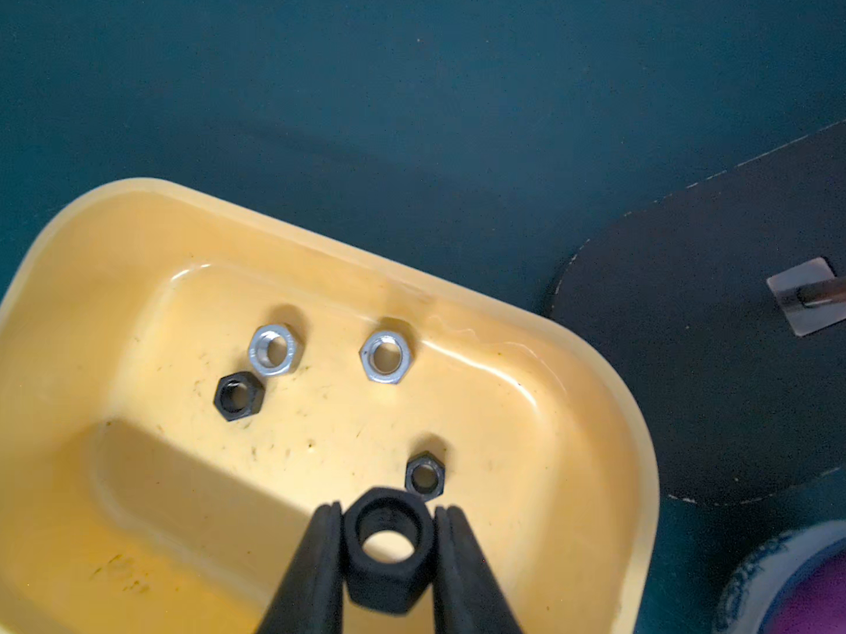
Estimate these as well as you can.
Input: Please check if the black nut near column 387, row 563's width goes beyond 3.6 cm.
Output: no
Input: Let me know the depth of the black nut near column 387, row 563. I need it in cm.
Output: The black nut near column 387, row 563 sits about 7.8 cm away.
